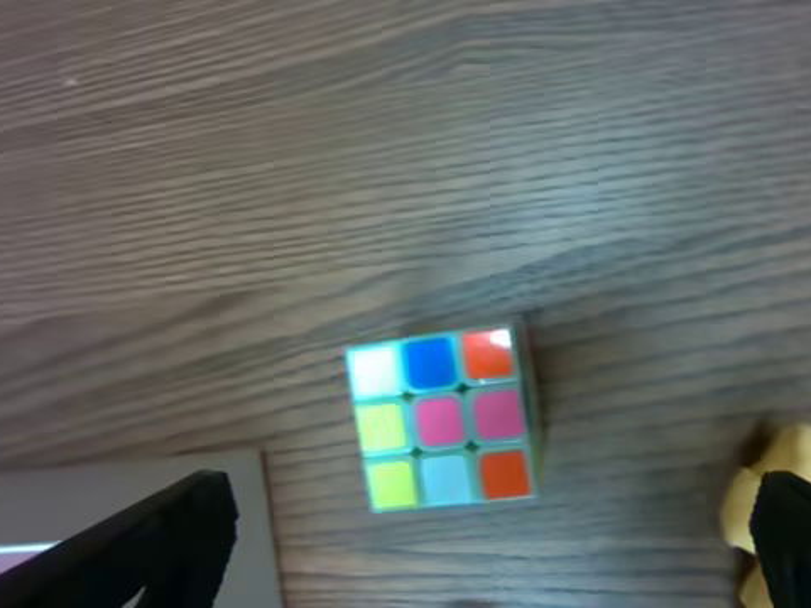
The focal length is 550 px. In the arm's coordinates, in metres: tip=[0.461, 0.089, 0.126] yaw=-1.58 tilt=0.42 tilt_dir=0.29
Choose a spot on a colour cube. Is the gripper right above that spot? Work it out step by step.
Colour cube: pixel (443, 385)
Where the gripper would land: (517, 405)
Gap right in the picture: about -0.024 m
Gap up in the picture: about 0.005 m
Picture right, in the arm's axes = (cos(yaw), sin(yaw)) = (cos(-1.58), sin(-1.58)) = (-0.009, -1.000)
Picture up, in the arm's axes = (-sin(yaw), cos(yaw)) = (1.000, -0.009)
Move = gap right * picture right + gap up * picture up = -0.024 * (-0.009, -1.000) + 0.005 * (1.000, -0.009) = (0.005, 0.024) m
New position = tip + move = (0.461, 0.089) + (0.005, 0.024) = (0.466, 0.113) m
Distance to move = sqrt(0.005^2 + 0.024^2) = 0.025 m
Lined up (within 0.02 m)? 0.025 >= 0.02, so no
